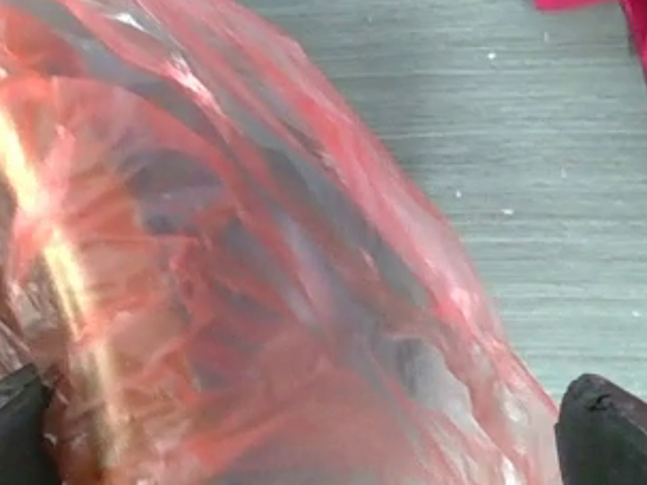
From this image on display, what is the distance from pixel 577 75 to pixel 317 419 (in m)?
0.255

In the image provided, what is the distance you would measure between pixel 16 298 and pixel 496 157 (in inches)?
10.86

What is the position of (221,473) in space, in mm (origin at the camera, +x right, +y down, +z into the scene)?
(-16, 35, 139)

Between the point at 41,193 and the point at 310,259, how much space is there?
0.175ft

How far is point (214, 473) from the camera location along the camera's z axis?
0.138 metres

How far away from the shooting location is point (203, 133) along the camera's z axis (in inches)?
6.19

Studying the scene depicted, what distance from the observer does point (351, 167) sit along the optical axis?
181 mm

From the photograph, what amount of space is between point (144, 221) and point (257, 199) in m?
0.027

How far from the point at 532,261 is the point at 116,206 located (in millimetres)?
266

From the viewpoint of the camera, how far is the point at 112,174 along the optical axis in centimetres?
13.9

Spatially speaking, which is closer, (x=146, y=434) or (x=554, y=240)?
(x=146, y=434)

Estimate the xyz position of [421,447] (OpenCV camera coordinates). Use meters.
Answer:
(0.020, 0.043, 0.191)

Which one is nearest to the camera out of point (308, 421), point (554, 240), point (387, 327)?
point (308, 421)

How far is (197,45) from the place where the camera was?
167mm

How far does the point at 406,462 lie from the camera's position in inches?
7.39

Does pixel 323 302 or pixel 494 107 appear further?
pixel 494 107

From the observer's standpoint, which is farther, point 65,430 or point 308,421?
point 308,421

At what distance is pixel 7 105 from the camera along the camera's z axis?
0.134 metres

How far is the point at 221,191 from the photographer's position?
0.154 meters

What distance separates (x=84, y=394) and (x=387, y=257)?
74 millimetres

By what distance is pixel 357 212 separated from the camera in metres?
0.180

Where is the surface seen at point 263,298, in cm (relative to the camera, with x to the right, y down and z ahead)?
(-1.0, 0.9, 15.6)

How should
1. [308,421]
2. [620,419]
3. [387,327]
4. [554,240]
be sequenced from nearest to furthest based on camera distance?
1. [620,419]
2. [308,421]
3. [387,327]
4. [554,240]
